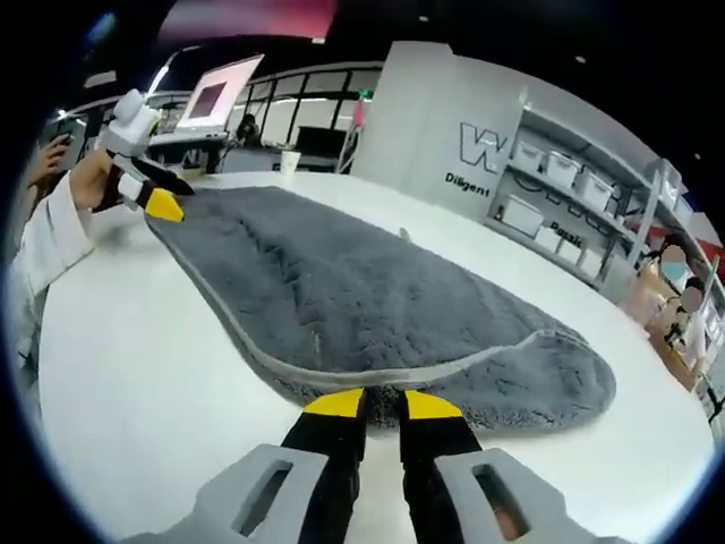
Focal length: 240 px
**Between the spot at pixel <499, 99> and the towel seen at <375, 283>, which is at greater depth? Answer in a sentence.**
In this photo, of the spot at pixel <499, 99> and the towel seen at <375, 283>, the more distant one is the spot at pixel <499, 99>.

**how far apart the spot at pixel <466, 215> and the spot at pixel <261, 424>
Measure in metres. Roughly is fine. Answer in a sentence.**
As the crow flies, the spot at pixel <466, 215> to the spot at pixel <261, 424> is 2.74 meters.

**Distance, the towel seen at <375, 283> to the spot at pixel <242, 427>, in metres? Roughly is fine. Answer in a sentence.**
The direct distance between the towel seen at <375, 283> and the spot at pixel <242, 427> works out to 0.17 meters.

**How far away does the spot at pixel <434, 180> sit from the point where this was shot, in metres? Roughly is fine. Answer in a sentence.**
Along the camera's viewing axis, the spot at pixel <434, 180> is 2.51 meters out.

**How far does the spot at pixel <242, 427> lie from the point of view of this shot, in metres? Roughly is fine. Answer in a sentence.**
The range from the camera to the spot at pixel <242, 427> is 0.09 meters.

